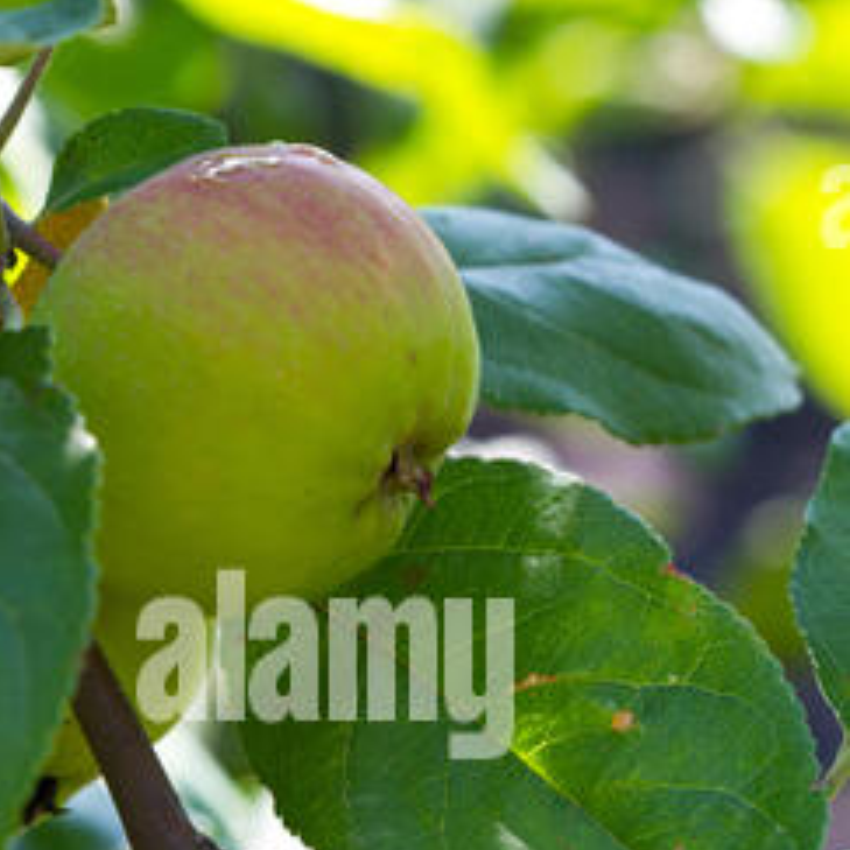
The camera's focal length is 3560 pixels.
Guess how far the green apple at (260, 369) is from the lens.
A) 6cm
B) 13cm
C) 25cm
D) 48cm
D

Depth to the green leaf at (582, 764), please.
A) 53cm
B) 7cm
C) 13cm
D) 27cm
A

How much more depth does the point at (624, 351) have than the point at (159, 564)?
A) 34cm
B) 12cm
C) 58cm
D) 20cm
B

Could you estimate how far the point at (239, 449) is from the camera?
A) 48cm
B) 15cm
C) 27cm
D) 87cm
A

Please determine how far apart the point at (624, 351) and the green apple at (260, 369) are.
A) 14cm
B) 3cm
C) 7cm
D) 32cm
A

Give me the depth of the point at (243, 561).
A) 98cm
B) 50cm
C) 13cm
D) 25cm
B

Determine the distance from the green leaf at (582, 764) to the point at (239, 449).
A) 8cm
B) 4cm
A

